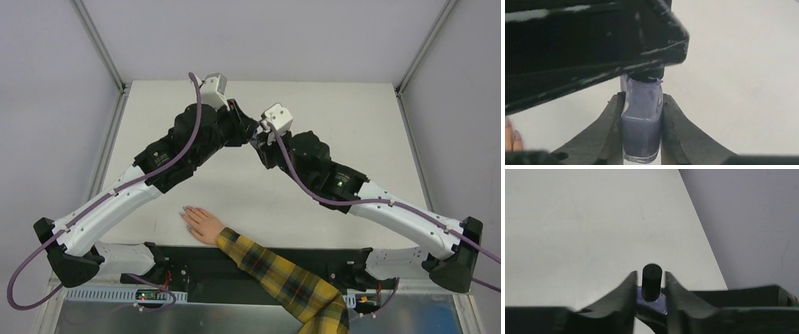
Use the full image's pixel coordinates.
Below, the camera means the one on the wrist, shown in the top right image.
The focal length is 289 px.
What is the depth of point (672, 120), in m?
0.106
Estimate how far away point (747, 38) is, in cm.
56.9
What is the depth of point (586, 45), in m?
0.084
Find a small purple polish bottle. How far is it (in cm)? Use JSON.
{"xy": [641, 118], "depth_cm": 11.3}
